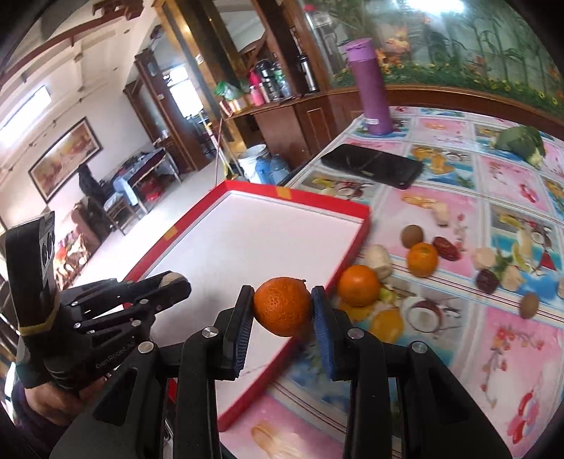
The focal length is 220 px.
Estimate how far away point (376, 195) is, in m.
0.27
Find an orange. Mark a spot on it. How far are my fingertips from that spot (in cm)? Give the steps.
Where the fingertips would meet: pixel (282, 295), depth ≈ 12.9 cm
Orange: pixel (282, 305), depth ≈ 10.1 cm
Ahead = object depth - fingertip depth = 10.1 - 12.9 = -2.8 cm
Right of the fingertips ≈ 0.0 cm
Down from the fingertips ≈ -0.3 cm
Straight-line distance = sqrt(ahead^2 + right^2 + down^2) = sqrt((-2.8)^2 + 0.0^2 + (-0.3)^2) = 2.8 cm
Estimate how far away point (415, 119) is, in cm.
39.8
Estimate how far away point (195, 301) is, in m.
0.23
